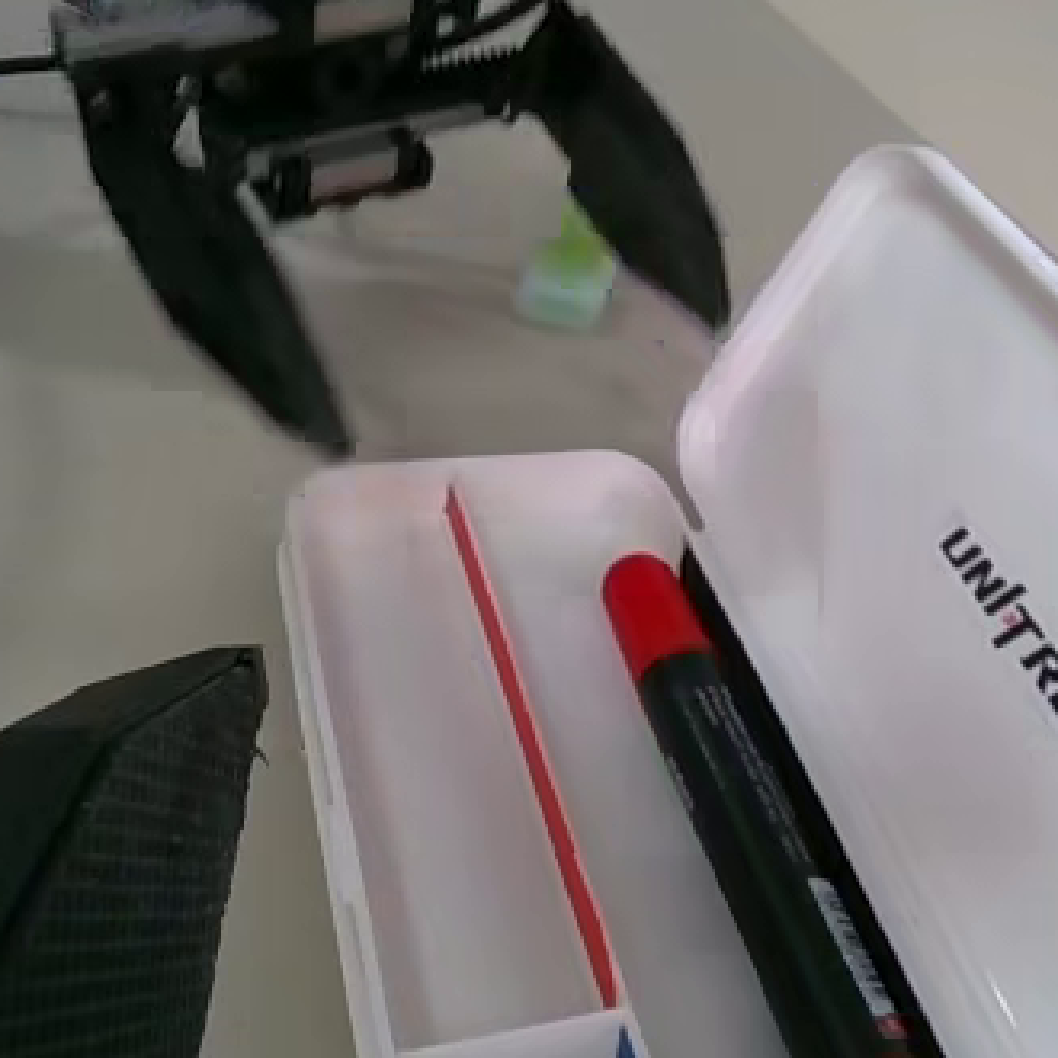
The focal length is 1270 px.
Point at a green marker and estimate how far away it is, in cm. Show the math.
Pixel: (565, 277)
Edges: (537, 250), (609, 286)
Apparent span = sqrt((609 - 537)^2 + (286 - 250)^2) = 80 px
Physical span ≈ 2.4 cm
Depth = focal length * physical span / apparent span = 1270 * 2.4 / 80 = 38.1 cm
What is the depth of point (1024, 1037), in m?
0.194
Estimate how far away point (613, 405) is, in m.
0.339
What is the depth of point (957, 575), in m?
0.220
